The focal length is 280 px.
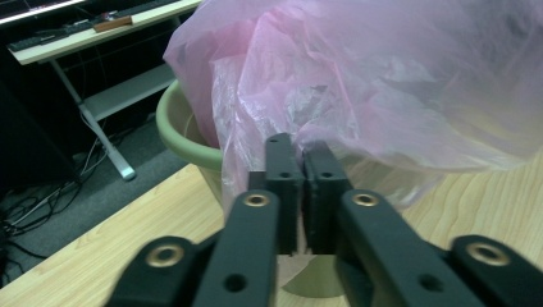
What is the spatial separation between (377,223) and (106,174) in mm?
1869

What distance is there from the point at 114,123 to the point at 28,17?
2.530 feet

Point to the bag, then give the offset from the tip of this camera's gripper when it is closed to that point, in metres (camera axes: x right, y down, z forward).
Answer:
(384, 82), offset (0.038, -0.032, 0.005)

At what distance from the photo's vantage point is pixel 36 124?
1232 mm

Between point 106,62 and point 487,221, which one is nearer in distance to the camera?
point 487,221

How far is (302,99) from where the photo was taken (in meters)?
0.117

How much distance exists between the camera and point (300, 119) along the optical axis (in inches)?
4.40

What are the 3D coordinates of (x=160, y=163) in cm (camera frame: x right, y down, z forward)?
(-65.6, 5.6, 164.2)

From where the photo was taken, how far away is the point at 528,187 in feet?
1.070

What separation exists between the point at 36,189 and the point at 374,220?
208.5 cm

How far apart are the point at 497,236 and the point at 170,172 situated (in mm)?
1504

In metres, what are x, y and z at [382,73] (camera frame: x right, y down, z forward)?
(0.047, -0.034, 0.118)

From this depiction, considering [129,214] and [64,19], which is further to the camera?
[64,19]

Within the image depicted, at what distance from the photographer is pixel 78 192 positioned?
1.547m

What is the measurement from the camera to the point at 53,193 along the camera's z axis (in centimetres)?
154.4

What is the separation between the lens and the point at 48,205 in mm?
1501

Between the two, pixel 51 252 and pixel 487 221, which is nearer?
pixel 487 221

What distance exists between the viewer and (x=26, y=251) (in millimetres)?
1262
